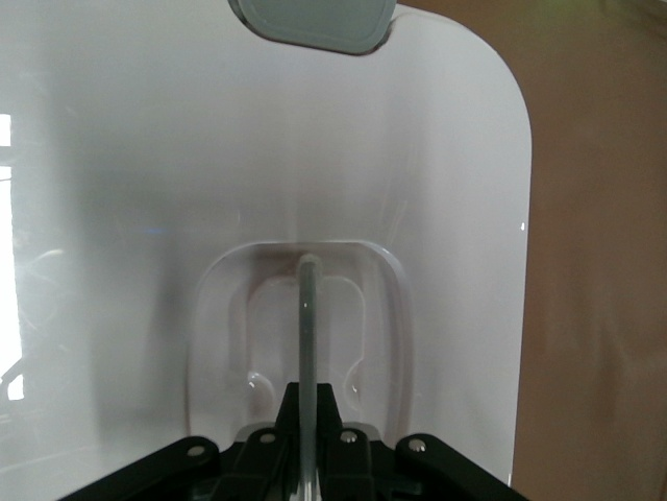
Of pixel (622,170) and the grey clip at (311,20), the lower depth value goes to the grey clip at (311,20).
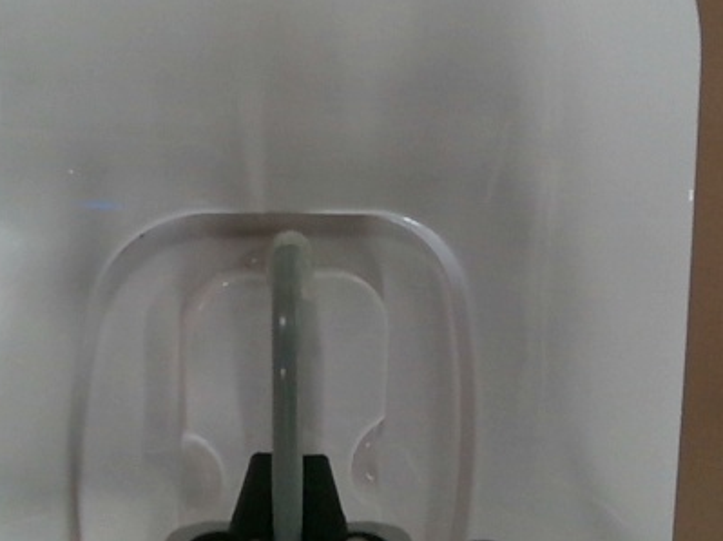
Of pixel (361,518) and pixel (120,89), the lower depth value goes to pixel (120,89).
